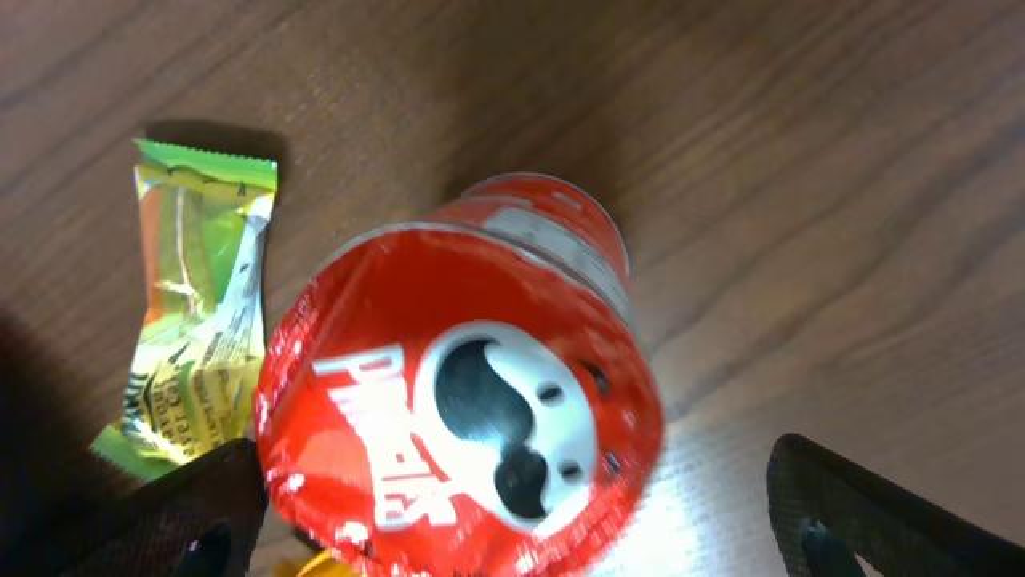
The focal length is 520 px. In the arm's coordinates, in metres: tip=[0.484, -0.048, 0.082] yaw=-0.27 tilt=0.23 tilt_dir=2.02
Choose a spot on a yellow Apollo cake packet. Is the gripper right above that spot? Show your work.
Yellow Apollo cake packet: pixel (209, 191)
Where the gripper would land: (548, 321)
Gap right in the image: about -0.116 m
Gap up in the image: about 0.044 m
Image right, in the arm's axes = (cos(yaw), sin(yaw)) = (cos(-0.27), sin(-0.27)) = (0.964, -0.267)
Image up, in the arm's axes = (-sin(yaw), cos(yaw)) = (0.267, 0.964)
Move = gap right * image right + gap up * image up = -0.116 * (0.964, -0.267) + 0.044 * (0.267, 0.964) = (-0.100, 0.073) m
Goal = tip + move = (0.484, -0.048) + (-0.100, 0.073) = (0.384, 0.025) m
Length of the move = sqrt((-0.100)^2 + 0.073^2) = 0.124 m
Lined up (within 0.02 m)? 0.124 >= 0.02, so no
